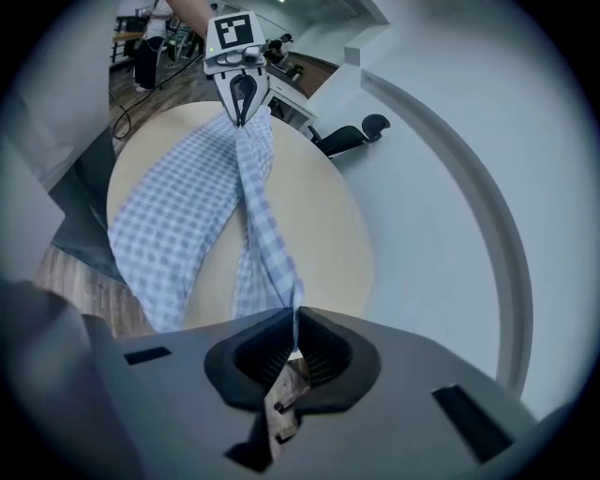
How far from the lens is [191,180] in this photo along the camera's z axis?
253 millimetres

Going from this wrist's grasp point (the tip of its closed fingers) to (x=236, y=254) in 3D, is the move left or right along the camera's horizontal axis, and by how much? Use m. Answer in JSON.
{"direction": "left", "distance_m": 0.112}

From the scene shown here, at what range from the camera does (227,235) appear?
268 millimetres

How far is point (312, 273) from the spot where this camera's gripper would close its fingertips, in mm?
272

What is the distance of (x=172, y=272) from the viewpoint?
179mm

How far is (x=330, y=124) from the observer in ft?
4.42

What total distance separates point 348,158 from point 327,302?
4.136 ft

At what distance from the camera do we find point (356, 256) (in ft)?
1.81

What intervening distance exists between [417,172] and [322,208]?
31.22 inches

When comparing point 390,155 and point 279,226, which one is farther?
point 390,155

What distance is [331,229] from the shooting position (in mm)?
510

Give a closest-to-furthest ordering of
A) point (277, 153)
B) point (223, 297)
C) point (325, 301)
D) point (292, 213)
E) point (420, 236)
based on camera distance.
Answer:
1. point (223, 297)
2. point (325, 301)
3. point (292, 213)
4. point (277, 153)
5. point (420, 236)

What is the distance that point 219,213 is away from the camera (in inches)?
10.64

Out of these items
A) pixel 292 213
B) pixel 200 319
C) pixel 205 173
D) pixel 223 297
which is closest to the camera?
pixel 200 319

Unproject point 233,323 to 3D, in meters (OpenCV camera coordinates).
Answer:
(-0.039, 0.054, 0.076)

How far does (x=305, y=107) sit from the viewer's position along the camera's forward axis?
3.872 feet

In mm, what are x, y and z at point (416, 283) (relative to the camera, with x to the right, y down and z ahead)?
(741, 291, 709)

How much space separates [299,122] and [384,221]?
163.0 centimetres

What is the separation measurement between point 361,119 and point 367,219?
98.0cm

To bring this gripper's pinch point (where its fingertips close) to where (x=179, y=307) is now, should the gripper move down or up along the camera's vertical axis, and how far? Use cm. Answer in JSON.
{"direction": "down", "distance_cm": 5.6}

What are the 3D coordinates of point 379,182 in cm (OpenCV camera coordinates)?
(61.5, -40.9, 94.7)

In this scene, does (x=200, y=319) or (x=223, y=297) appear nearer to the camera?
(x=200, y=319)

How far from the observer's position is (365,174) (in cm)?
103.8

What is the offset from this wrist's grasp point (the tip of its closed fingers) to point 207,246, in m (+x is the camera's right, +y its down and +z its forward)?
(-0.156, -0.036, 0.128)

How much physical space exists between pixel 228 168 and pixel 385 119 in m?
0.98

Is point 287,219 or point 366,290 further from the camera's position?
point 366,290

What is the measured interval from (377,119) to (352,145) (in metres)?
0.35
